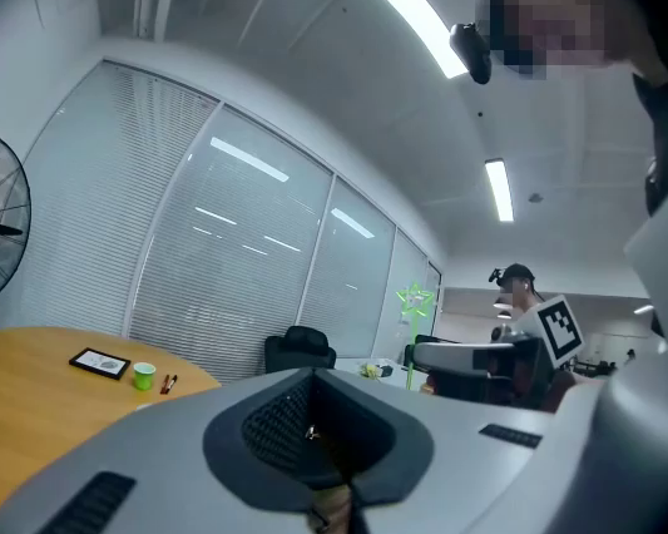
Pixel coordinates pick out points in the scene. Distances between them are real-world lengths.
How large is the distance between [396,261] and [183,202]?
221.4 centimetres

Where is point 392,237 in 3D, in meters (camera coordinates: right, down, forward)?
(0.716, -0.359, 2.276)

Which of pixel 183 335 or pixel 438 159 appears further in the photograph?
pixel 438 159

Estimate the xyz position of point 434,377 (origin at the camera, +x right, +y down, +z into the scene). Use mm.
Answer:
(107, 113, 170)

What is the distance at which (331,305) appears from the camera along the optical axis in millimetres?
1603

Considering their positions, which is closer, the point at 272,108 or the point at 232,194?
the point at 232,194

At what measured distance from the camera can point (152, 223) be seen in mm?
746

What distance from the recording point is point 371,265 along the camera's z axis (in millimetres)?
1983

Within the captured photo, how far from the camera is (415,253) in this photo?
106.14 inches

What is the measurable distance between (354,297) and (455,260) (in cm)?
301.9

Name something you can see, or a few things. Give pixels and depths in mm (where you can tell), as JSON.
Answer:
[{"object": "small green cup", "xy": [143, 375], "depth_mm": 358}, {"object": "star stick", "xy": [415, 305]}]

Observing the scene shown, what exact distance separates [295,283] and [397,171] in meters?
2.141

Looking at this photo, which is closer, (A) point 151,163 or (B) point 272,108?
(A) point 151,163

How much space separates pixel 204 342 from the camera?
936 mm

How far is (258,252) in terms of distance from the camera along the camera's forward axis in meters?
1.194

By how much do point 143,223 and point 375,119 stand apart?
253.6 cm

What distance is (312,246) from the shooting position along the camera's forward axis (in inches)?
58.49

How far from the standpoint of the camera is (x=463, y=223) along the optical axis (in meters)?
3.254
